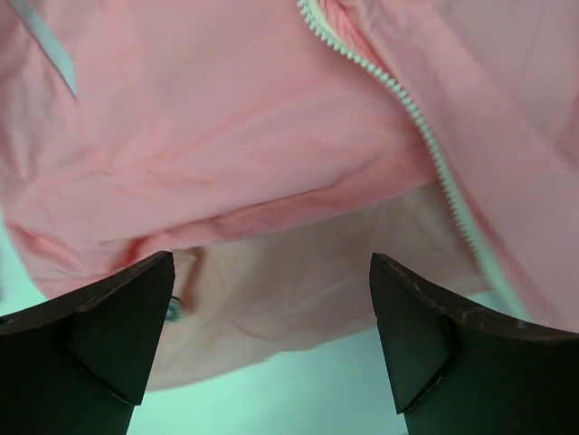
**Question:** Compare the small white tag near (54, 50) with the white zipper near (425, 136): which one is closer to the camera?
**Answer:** The white zipper.

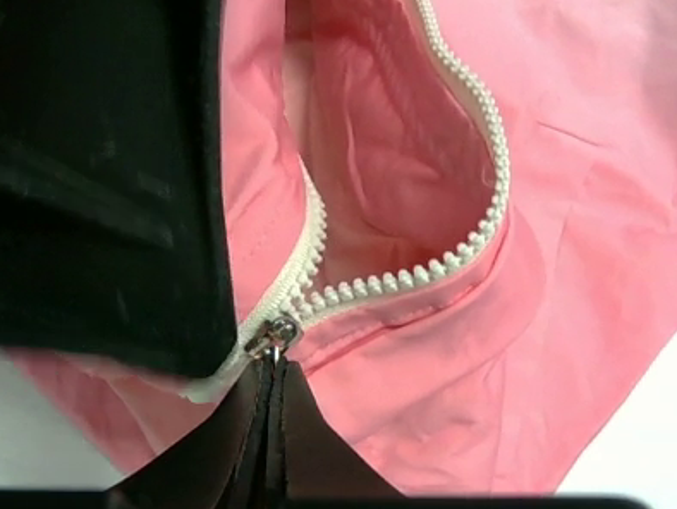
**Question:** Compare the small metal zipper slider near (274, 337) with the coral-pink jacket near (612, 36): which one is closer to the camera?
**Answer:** The small metal zipper slider.

